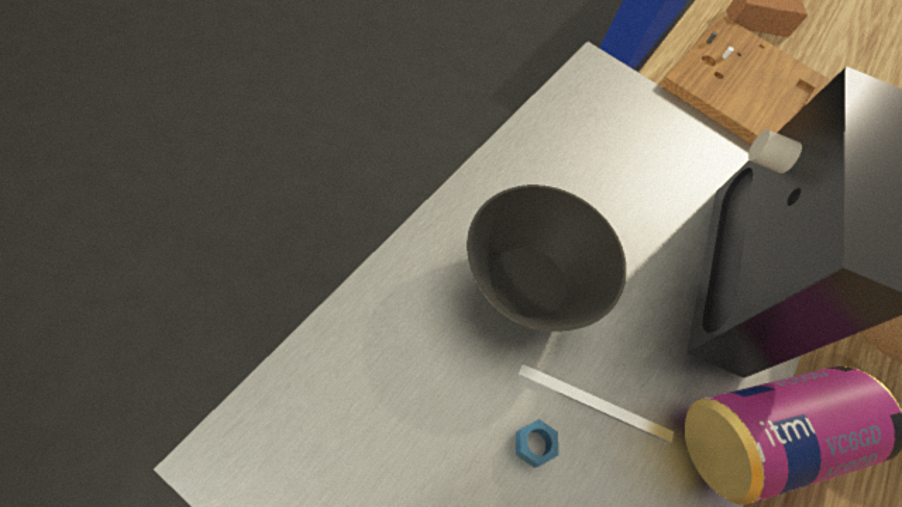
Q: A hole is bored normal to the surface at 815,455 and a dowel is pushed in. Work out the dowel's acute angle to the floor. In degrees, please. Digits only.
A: 61
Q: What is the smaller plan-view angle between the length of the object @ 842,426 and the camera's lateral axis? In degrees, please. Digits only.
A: 14
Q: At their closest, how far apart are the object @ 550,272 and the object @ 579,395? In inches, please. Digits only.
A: 1.1
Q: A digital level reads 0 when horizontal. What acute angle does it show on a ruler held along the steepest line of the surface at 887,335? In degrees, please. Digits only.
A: 65
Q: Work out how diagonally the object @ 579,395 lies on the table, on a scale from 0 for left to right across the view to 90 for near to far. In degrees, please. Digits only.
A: 22
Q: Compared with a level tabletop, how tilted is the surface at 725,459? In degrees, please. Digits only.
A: 90
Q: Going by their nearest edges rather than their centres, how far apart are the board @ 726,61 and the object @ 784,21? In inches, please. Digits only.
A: 0.4
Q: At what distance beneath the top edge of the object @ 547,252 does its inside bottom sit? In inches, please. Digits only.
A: 1.9
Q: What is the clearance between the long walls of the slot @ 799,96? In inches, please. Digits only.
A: 0.7
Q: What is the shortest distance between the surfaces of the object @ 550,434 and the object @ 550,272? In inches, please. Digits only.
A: 2.3
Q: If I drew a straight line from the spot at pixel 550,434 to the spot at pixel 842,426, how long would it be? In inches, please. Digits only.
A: 7.1
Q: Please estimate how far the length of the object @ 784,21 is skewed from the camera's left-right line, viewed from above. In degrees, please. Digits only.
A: 4
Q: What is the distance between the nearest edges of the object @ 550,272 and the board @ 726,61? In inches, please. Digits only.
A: 9.3
